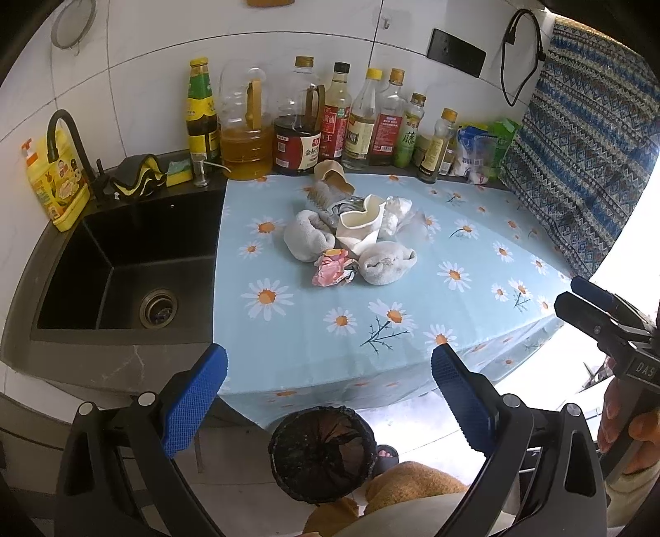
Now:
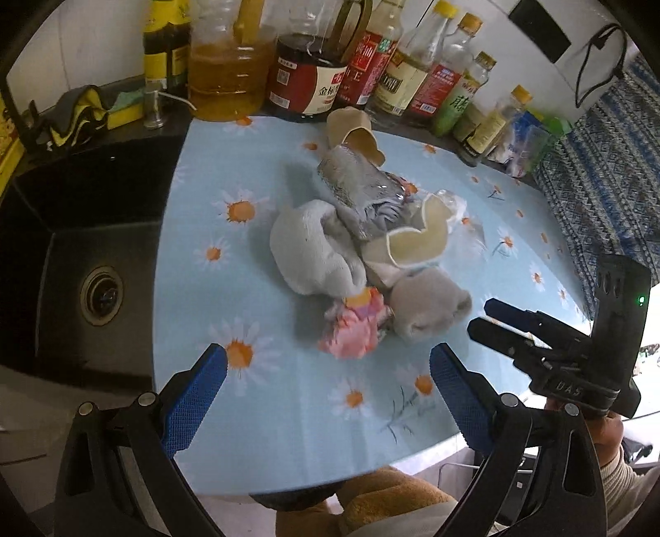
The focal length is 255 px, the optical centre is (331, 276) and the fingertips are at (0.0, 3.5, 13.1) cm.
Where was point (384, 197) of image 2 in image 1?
[341, 200]
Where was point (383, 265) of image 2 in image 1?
[348, 238]
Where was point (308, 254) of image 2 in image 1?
[302, 234]
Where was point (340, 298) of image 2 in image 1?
[321, 252]
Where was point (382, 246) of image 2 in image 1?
[340, 223]
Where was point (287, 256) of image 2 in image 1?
[293, 241]
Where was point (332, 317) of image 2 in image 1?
[318, 263]
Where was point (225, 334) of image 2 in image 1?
[259, 287]
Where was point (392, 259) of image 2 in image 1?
[346, 227]
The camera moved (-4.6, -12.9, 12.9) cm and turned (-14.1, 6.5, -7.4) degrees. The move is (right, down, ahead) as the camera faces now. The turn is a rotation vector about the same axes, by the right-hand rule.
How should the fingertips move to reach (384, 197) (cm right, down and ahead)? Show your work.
Same point in image 1: (341, 200)
Lens distortion: small
Corrected for the turn = (341, 200) rotated by (14.1, -6.5, 7.4) degrees = (327, 125)
Disparity in y = 125 - 197 = -72 px
Pixels from centre = 125 - 276 = -151 px
Depth = (focal length · move down - pixels from centre · move ahead) / disparity = (255 · (-12.9) - (-151) · 12.9) / (-72) = (-3289.5 - (-1947.9)) / (-72) = -1341.6 / (-72) = 18.6 cm
Right of the camera ≈ 4.1 cm
Down from the camera ≈ -6.0 cm
From the fingertips = (right, down, depth) - fingertips = (4.1, -6.0, 18.6) - (0.0, 3.5, 13.1) = (4.1, -9.5, 5.5) cm
Would the fingertips close on that exact spot? no
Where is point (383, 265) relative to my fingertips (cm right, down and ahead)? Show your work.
Same point in image 1: (348, 238)
Lens distortion: small
Corrected for the turn = (348, 238) rotated by (14.1, -6.5, 7.4) degrees = (328, 171)
Disparity in y = 171 - 265 = -94 px
Pixels from centre = 171 - 276 = -105 px
Depth = (focal length · move down - pixels from centre · move ahead) / disparity = (255 · (-12.9) - (-105) · 12.9) / (-94) = (-3289.5 - (-1354.5)) / (-94) = -1935 / (-94) = 20.6 cm
Right of the camera = (x - centre x) · depth / focal length = (383 - 331) · 20.6 / 255 = 4.2 cm
Down from the camera = (y - centre y) · depth / focal length = (265 - 276) · 20.6 / 255 = -0.9 cm
From the fingertips = (right, down, depth) - fingertips = (4.2, -0.9, 20.6) - (0.0, 3.5, 13.1) = (4.2, -4.4, 7.5) cm
Would the fingertips close on that exact spot? no
